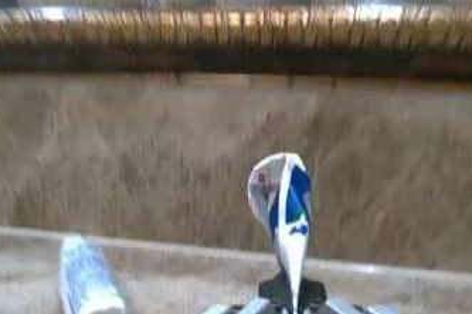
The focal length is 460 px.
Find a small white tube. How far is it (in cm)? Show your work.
Pixel: (94, 304)
Endpoints: (63, 309), (119, 295)
Apparent span = √((119 - 63)² + (309 - 295)²) = 58 px
Real span ≈ 3.9 cm
Depth = focal length · real span / apparent span = 460 · 3.9 / 58 = 30.9 cm
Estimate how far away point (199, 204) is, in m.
0.420
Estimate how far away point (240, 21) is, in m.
0.389
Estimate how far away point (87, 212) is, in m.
0.453
